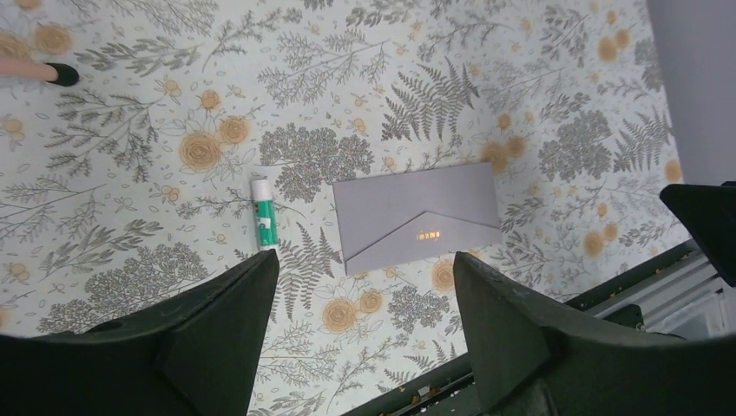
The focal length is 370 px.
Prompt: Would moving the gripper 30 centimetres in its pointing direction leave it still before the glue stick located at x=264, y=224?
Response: no

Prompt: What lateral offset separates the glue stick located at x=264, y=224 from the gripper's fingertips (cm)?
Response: 10.9 centimetres to the left

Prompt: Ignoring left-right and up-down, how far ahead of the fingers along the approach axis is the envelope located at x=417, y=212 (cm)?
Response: approx. 21.7 centimetres

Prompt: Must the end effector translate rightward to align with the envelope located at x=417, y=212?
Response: yes

